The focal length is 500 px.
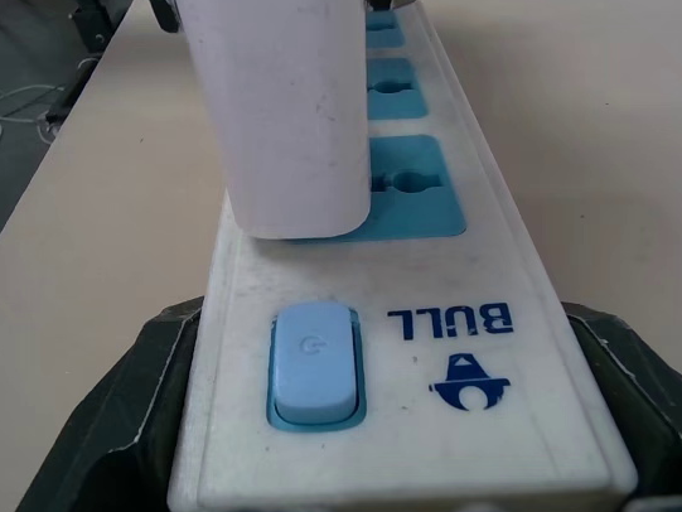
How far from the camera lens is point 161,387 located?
2.52 inches

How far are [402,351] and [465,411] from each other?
0.011m

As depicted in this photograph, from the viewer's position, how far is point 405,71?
0.410 feet

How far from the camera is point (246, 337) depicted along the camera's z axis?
2.79 inches

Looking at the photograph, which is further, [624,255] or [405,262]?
[624,255]

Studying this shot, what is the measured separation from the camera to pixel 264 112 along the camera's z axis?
68 mm

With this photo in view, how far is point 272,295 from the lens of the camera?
0.076 meters

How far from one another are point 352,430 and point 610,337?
4.1cm

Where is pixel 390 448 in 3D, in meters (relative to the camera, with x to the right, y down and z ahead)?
(0.006, 0.023, 0.060)

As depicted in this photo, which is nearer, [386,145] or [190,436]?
[190,436]

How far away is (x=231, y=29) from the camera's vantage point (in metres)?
0.062

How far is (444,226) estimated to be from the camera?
85 millimetres

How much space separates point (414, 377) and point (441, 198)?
0.037m

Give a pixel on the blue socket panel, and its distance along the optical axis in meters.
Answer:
(420,203), 0.089 meters

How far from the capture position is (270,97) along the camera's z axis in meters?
0.067

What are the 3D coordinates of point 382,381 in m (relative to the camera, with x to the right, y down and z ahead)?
(0.006, 0.017, 0.066)

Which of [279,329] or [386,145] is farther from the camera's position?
[386,145]
